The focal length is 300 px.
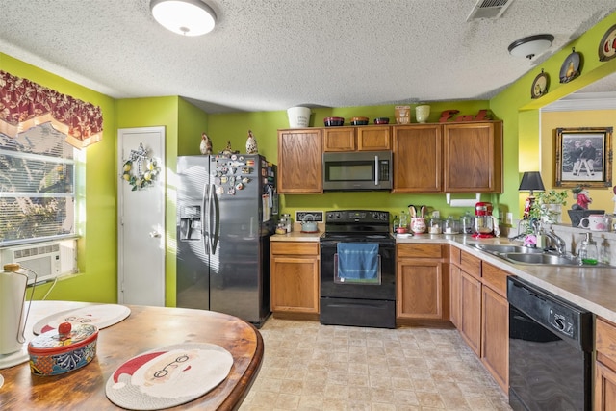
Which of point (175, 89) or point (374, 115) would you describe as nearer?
point (175, 89)

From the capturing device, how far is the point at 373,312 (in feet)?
9.70

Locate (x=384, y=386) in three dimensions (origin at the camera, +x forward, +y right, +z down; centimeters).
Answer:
(204, 53, 125)

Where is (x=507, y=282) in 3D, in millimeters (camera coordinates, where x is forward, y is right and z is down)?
(1758, 1187, 458)

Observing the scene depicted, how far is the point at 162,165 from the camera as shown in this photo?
324 cm

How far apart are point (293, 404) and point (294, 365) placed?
0.45 metres

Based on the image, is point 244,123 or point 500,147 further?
point 244,123

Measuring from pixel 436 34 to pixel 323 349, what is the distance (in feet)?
8.47

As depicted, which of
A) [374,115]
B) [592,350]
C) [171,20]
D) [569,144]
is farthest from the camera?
[374,115]

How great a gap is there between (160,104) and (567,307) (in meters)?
3.72

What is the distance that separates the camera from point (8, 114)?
218cm

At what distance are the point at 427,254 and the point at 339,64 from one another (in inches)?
77.0

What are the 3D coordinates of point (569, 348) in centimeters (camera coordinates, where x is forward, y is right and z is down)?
(125, 110, 61)

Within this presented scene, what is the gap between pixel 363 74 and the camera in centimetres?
267

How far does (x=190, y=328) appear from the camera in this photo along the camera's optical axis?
109 centimetres

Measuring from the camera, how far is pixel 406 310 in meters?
2.94

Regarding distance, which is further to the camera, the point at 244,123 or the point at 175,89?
the point at 244,123

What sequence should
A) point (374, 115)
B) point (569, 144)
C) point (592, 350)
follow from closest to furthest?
point (592, 350) < point (569, 144) < point (374, 115)

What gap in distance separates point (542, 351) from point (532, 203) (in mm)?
1635

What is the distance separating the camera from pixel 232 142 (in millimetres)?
3832

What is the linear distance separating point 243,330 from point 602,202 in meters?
3.50

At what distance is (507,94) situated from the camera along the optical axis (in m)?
3.00

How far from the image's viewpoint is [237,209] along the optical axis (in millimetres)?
3037
